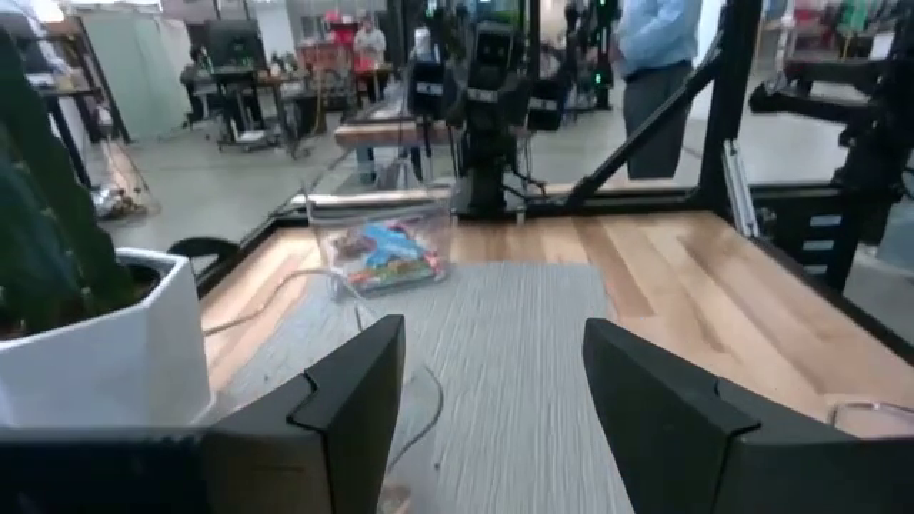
To grab the cactus located at (x=64, y=280), do I steer left or right?
Answer:
Left.
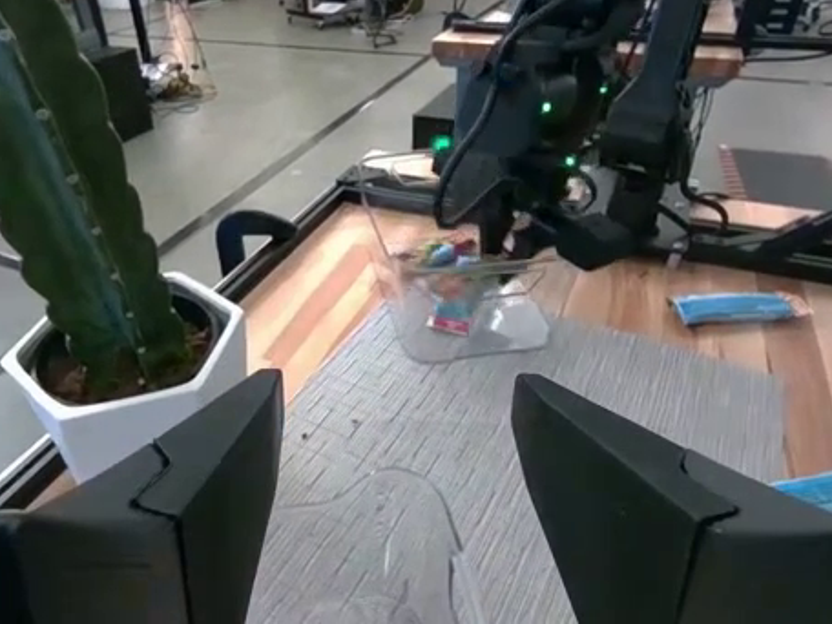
To grab the cactus located at (x=17, y=92), do I steer left or right?
Answer:
Left.
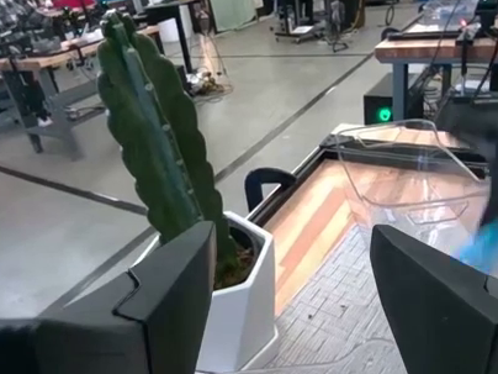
To grab the cactus located at (x=154, y=128), do I steer left or right?
Answer:
Left.
